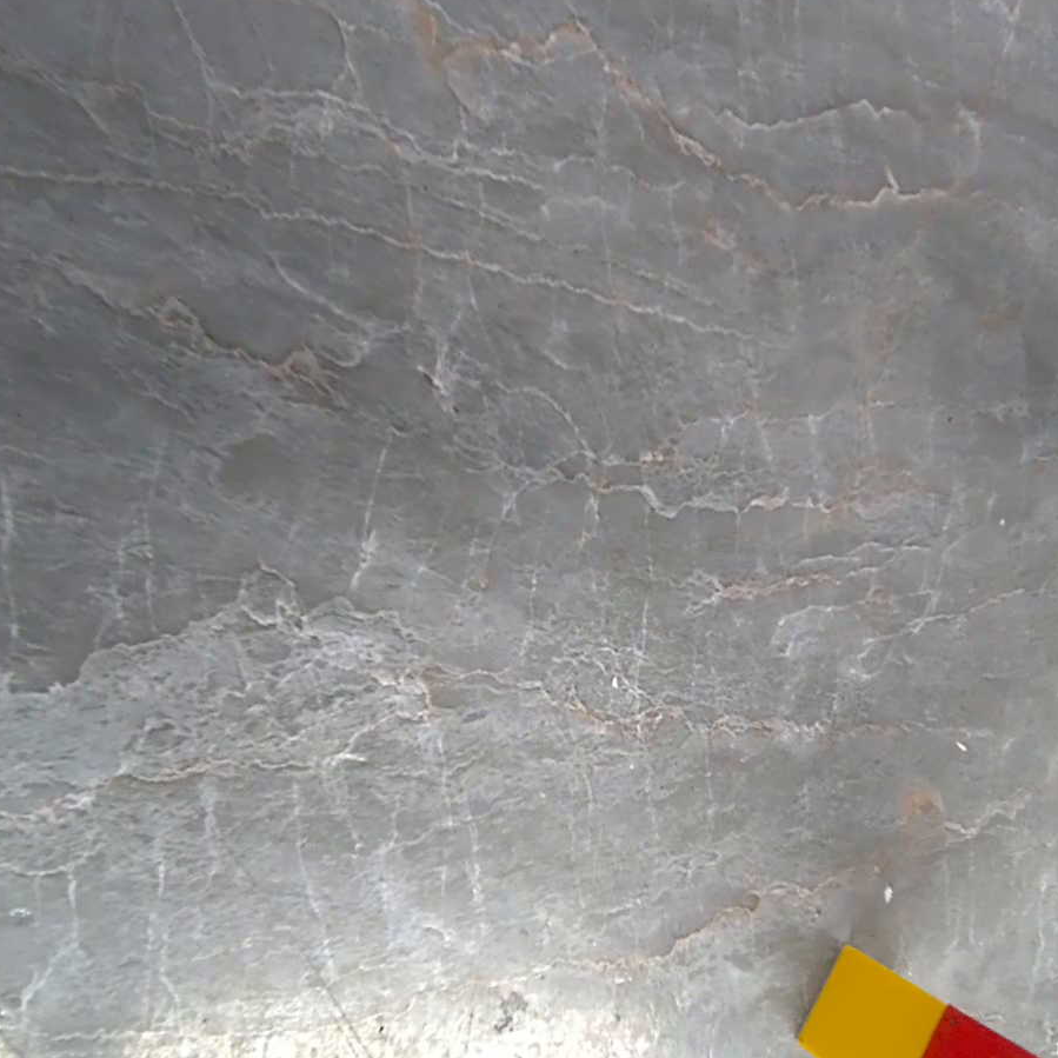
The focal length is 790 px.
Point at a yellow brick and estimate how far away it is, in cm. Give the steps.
Location: (873, 1020)
Endpoints: (816, 1002), (922, 1057)
Span in pixels = √((922 - 816)² + (1057 - 1002)²) = 119 px
Physical span ≈ 3.3 cm
Distance from the camera = focal length · physical span / span in pixels = 790 · 3.3 / 119 = 21.9 cm
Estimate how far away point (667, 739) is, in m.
0.209
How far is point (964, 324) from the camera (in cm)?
24.6
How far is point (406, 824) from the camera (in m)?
0.178
